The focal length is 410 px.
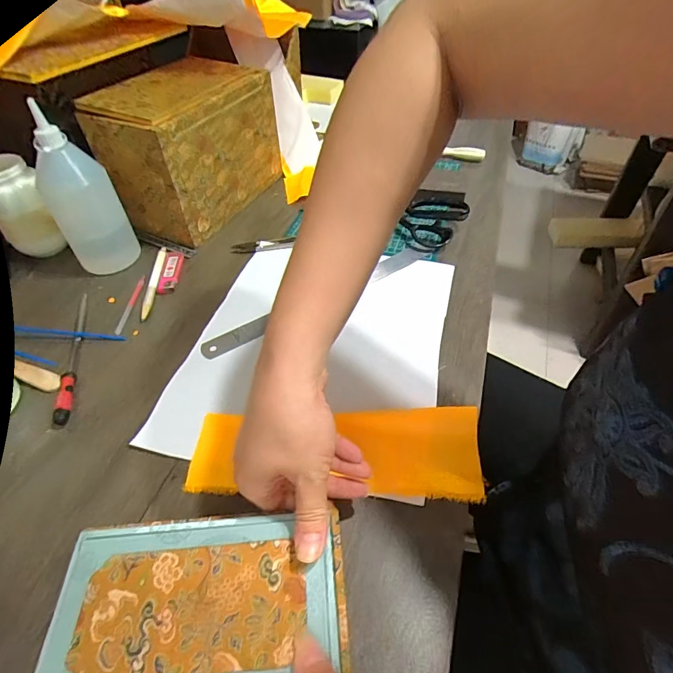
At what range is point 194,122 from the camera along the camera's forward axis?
510 mm

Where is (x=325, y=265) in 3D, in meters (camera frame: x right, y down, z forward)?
(-0.006, -0.042, 0.240)

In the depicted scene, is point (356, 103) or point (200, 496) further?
point (200, 496)

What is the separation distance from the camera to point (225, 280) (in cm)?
54.3

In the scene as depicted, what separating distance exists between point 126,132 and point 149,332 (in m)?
0.241

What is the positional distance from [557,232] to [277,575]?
61.87 inches

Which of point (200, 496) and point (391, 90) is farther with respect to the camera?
point (200, 496)

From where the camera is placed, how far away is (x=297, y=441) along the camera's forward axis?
24.2 centimetres

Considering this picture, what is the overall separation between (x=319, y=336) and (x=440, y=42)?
178 millimetres

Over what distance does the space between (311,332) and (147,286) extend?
0.361 metres

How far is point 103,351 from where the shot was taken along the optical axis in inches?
17.82

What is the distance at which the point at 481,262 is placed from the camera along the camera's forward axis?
0.544 m

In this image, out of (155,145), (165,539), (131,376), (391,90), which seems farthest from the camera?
(155,145)

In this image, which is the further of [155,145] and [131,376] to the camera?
[155,145]

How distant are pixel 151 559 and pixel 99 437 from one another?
0.522 feet

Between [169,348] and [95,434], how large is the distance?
0.119m

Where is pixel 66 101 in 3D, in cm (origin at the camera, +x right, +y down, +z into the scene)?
(-34.4, -29.9, 52.1)

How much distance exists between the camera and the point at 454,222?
58.3 centimetres

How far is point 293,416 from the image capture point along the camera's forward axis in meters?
0.237

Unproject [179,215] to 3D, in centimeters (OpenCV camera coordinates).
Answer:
(-21.1, -16.2, 55.0)

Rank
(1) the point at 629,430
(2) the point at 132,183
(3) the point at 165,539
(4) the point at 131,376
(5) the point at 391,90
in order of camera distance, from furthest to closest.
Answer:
(2) the point at 132,183 > (4) the point at 131,376 > (3) the point at 165,539 > (5) the point at 391,90 > (1) the point at 629,430

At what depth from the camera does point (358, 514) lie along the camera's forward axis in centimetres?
33.4

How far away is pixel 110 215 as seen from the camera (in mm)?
521
